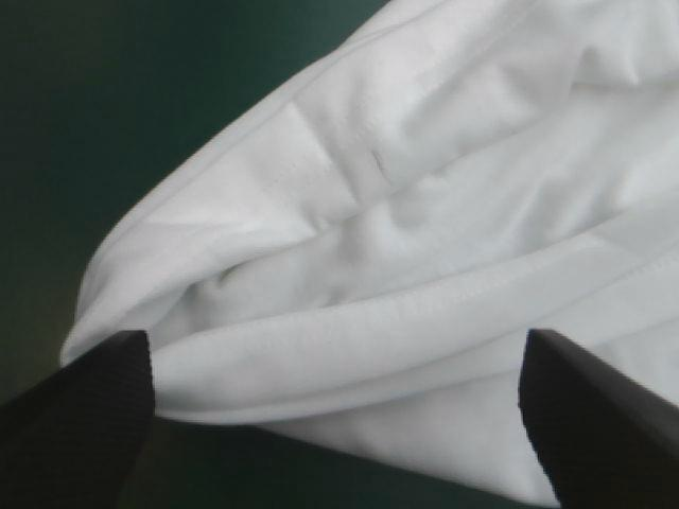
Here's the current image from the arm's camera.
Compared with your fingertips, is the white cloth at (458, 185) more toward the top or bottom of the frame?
top
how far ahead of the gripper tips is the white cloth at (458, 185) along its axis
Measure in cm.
roughly 5.4cm
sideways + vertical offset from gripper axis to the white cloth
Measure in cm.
right by 3.7cm and up by 2.7cm
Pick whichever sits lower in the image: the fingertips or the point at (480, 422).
the point at (480, 422)
